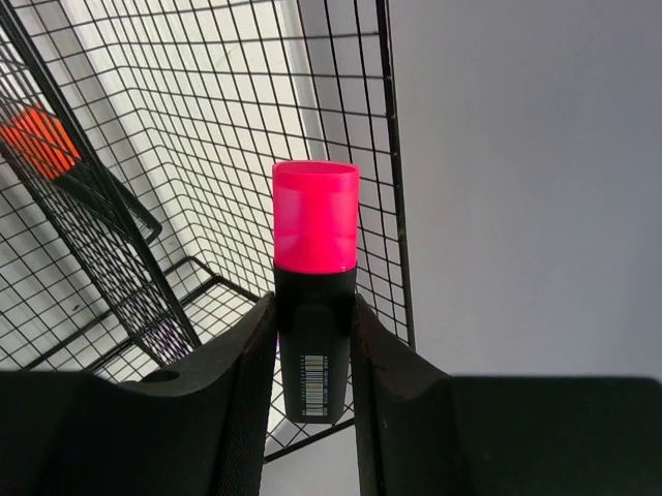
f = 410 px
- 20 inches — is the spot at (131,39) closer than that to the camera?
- yes
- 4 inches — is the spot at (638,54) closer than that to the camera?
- no
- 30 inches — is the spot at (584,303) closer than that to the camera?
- yes
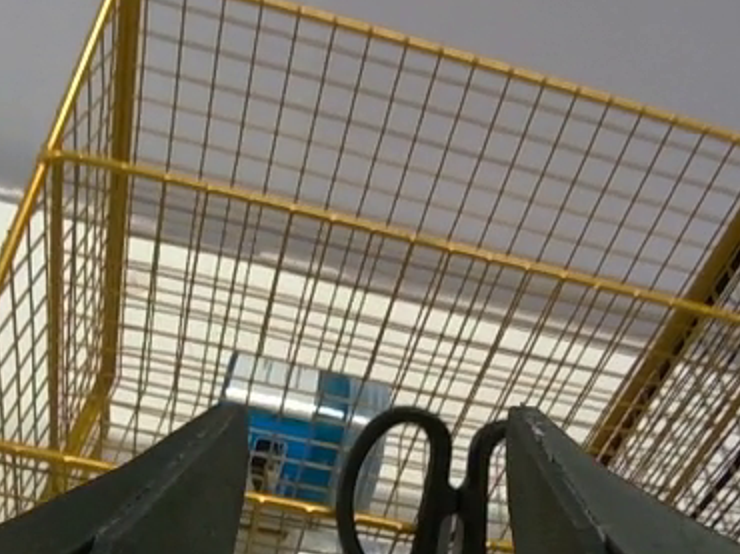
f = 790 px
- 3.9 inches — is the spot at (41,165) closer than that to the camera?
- no
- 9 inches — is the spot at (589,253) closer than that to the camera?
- no
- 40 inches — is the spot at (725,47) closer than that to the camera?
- yes
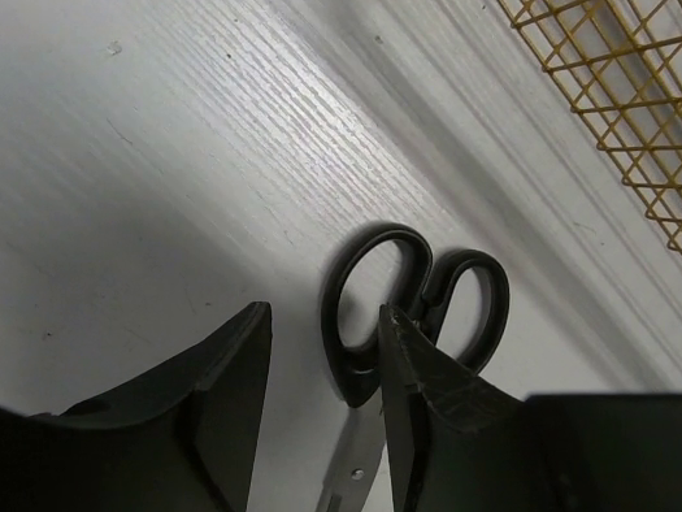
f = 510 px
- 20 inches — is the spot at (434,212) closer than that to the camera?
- yes
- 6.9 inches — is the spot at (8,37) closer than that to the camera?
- yes
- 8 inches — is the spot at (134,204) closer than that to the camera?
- yes
